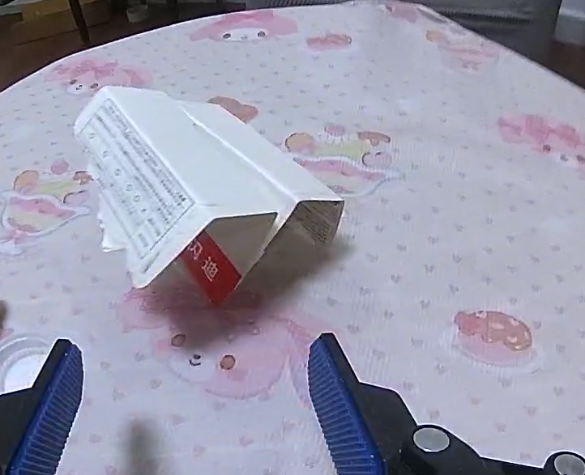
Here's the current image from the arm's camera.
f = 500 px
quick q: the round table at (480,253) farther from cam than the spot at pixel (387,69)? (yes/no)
No
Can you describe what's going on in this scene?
An opened-out, folded white carton with printing on one side sits on a table covered by a pale pink cloth with cartoon characters and little hearts. Two blue, ridged gripper fingers reach in from the bottom of the view. Darker furniture and floor can be glimpsed behind the table.
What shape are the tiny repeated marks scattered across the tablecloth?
Small hearts
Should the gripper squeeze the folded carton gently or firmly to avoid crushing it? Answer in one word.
Gently
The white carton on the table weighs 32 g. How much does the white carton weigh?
32 g
